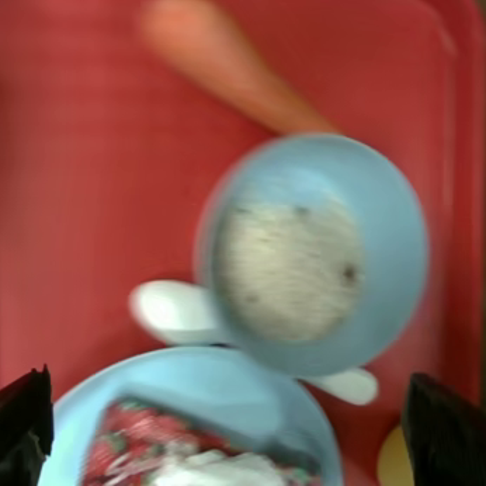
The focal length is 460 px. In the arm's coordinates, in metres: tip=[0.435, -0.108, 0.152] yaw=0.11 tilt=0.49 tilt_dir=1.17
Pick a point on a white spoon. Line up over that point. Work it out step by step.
White spoon: at (169, 302)
Where the gripper would land: (157, 287)
Gap right in the picture ≈ 0.006 m
Gap up in the picture ≈ -0.008 m
Picture right, in the arm's axes = (cos(yaw), sin(yaw)) = (cos(0.11), sin(0.11)) = (0.994, 0.110)
Picture up, in the arm's axes = (-sin(yaw), cos(yaw)) = (-0.110, 0.994)
Move = gap right * picture right + gap up * picture up = 0.006 * (0.994, 0.110) + (-0.008) * (-0.110, 0.994) = (0.007, -0.007) m
New position = tip + move = (0.435, -0.108) + (0.007, -0.007) = (0.442, -0.115) m
Length of the move = sqrt(0.007^2 + (-0.007)^2) = 0.010 m
Lined up to begin with (within 0.02 m)? 0.010 < 0.02, so yes
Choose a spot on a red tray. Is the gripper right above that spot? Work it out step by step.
Red tray: at (92, 146)
Where the gripper would land: (157, 287)
Gap right in the picture ≈ -0.033 m
Gap up in the picture ≈ 0.074 m
Picture right, in the arm's axes = (cos(yaw), sin(yaw)) = (cos(0.11), sin(0.11)) = (0.994, 0.110)
Picture up, in the arm's axes = (-sin(yaw), cos(yaw)) = (-0.110, 0.994)
Move = gap right * picture right + gap up * picture up = -0.033 * (0.994, 0.110) + 0.074 * (-0.110, 0.994) = (-0.041, 0.070) m
New position = tip + move = (0.435, -0.108) + (-0.041, 0.070) = (0.394, -0.038) m
Length of the move = sqrt((-0.041)^2 + 0.070^2) = 0.081 m
Lined up (within 0.02 m)? 0.081 >= 0.02, so no
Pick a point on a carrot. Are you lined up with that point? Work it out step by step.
Carrot: at (191, 34)
Where the gripper would land: (157, 287)
Gap right in the picture ≈ 0.013 m
Gap up in the picture ≈ 0.123 m
Picture right, in the arm's axes = (cos(yaw), sin(yaw)) = (cos(0.11), sin(0.11)) = (0.994, 0.110)
Picture up, in the arm's axes = (-sin(yaw), cos(yaw)) = (-0.110, 0.994)
Move = gap right * picture right + gap up * picture up = 0.013 * (0.994, 0.110) + 0.123 * (-0.110, 0.994) = (-0.001, 0.124) m
New position = tip + move = (0.435, -0.108) + (-0.001, 0.124) = (0.434, 0.016) m
Length of the move = sqrt((-0.001)^2 + 0.124^2) = 0.124 m
Lined up (within 0.02 m)? 0.124 >= 0.02, so no
